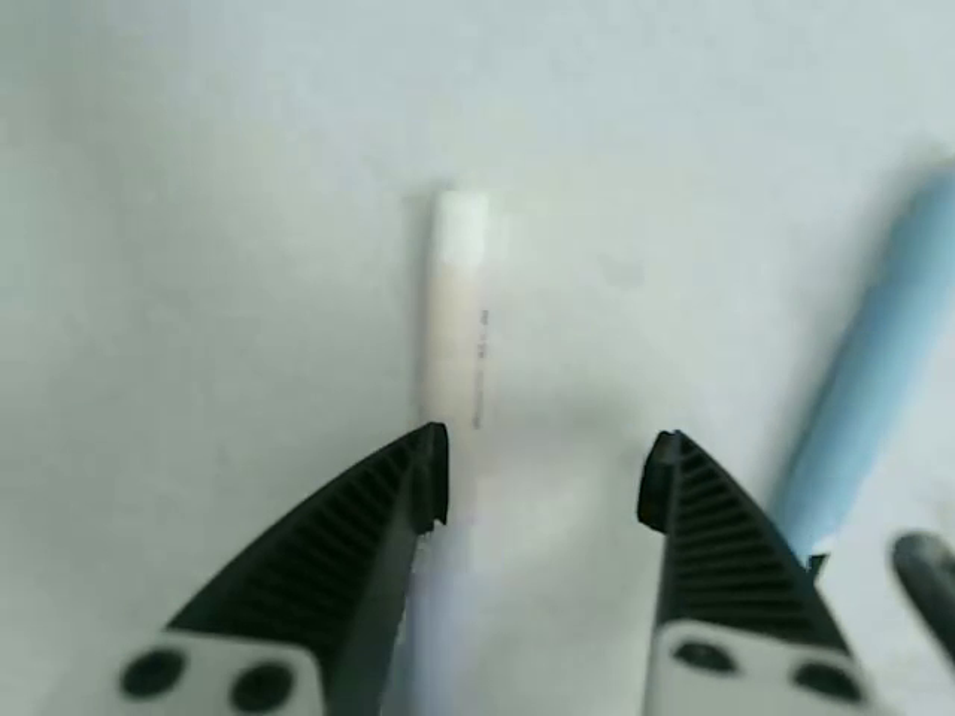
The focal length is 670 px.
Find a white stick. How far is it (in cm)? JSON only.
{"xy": [455, 319], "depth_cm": 15.2}
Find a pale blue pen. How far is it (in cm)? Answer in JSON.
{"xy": [866, 381], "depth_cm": 14.0}
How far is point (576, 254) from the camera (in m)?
0.14
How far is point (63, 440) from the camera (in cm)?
17.6
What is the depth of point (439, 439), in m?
0.13
